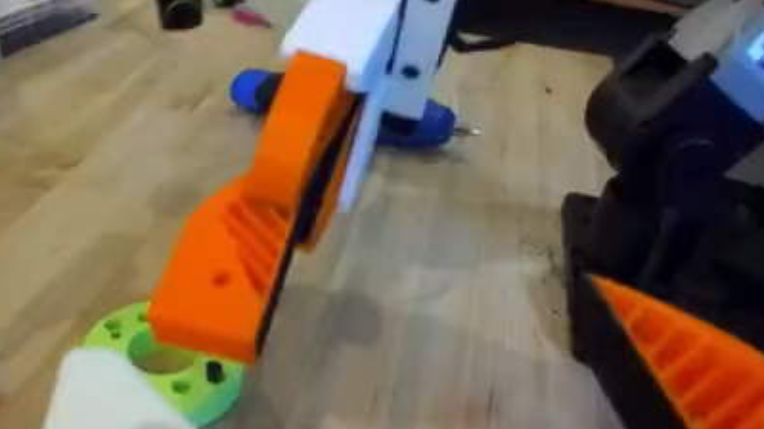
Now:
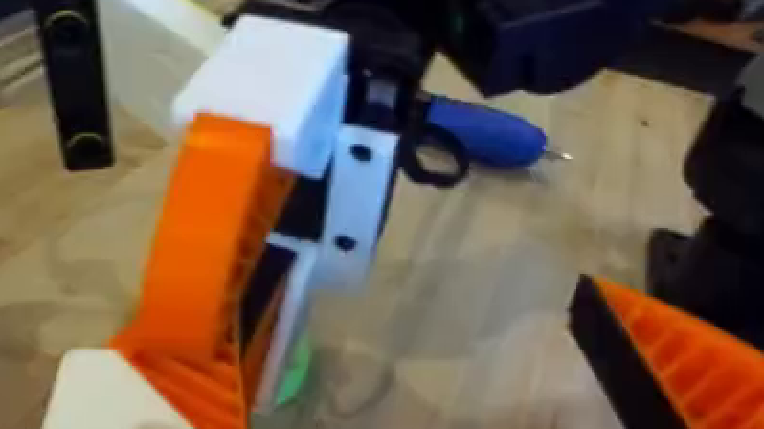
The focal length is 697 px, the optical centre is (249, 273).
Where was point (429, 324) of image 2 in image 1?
[361, 313]
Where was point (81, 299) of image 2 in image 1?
[4, 334]
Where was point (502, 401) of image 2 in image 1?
[438, 380]
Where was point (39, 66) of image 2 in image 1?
out of view
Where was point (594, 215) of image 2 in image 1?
[508, 185]
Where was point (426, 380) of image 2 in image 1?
[362, 369]
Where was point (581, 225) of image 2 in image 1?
[496, 196]
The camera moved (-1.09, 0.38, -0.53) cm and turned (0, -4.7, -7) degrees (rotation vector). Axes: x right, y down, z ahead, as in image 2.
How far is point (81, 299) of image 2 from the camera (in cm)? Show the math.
In image 1: (4, 334)
Lens distortion: small
Without the rotation = (4, 334) rotated by (0, 4.7, 7) degrees = (61, 306)
Parallax in x = 61 - 81 = -20 px
Pixels from centre = 61 - 249 = -188 px
Depth = (focal length * move right - pixels from centre * move ahead) / parallax = (697 * (-1.09) - (-188) * (-0.53)) / (-20) = (-759.73 - 99.64) / (-20) = -859.37 / (-20) = 43.0 cm
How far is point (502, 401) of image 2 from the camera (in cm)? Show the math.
In image 1: (438, 380)
Lens distortion: small
Without the rotation = (438, 380) rotated by (0, 4.7, 7) degrees = (486, 409)
Parallax in x = 486 - 502 = -16 px
Pixels from centre = 486 - 249 = 237 px
Depth = (focal length * move right - pixels from centre * move ahead) / parallax = (697 * (-1.09) - 237 * (-0.53)) / (-16) = (-759.73 - (-125.61)) / (-16) = -634.12 / (-16) = 39.6 cm
